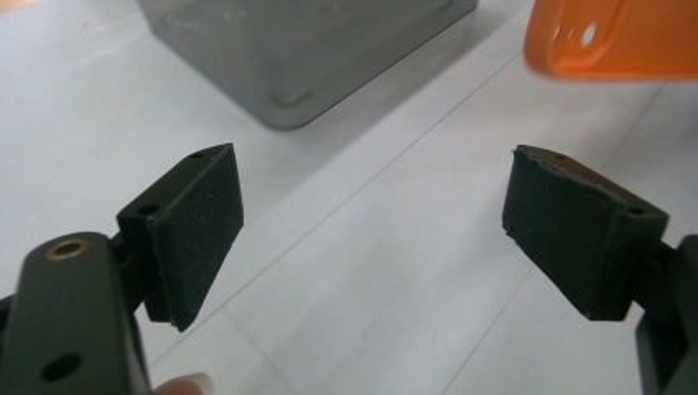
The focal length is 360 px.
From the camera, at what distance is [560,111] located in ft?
0.79

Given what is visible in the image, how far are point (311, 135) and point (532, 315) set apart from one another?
15.2 centimetres

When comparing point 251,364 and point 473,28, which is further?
point 473,28

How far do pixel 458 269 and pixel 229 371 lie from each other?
113 millimetres

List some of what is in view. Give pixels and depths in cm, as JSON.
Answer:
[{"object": "orange case", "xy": [618, 38], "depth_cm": 13.5}]

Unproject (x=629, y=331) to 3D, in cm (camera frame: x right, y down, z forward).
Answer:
(12.9, 6.2, 16.3)

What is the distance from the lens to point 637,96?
0.25 meters

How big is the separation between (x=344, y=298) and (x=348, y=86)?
0.465 ft

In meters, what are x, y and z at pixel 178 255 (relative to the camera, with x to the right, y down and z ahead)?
(-0.036, 0.012, 0.076)

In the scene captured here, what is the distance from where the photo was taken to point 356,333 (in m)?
0.16

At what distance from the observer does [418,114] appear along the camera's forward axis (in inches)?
9.15

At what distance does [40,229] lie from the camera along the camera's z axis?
0.18 metres

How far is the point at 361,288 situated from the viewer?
169 mm

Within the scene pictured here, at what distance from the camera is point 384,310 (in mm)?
164

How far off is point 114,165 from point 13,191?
4.9 cm

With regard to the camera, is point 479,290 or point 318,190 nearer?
point 479,290

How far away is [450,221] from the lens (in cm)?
19.1

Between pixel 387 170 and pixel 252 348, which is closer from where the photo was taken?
pixel 252 348
